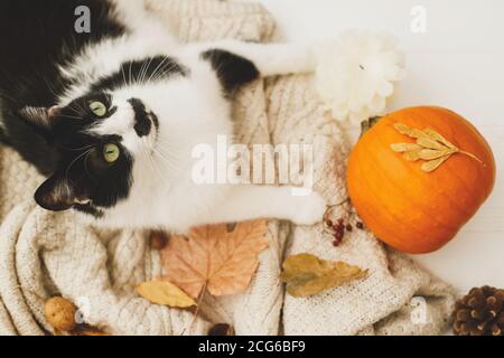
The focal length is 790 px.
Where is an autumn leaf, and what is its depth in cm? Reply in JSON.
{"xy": [215, 257], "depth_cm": 82.7}
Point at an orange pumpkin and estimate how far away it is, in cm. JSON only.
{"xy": [417, 180], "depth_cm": 73.9}
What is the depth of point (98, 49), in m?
0.798
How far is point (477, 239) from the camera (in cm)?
83.8
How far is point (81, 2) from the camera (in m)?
0.799
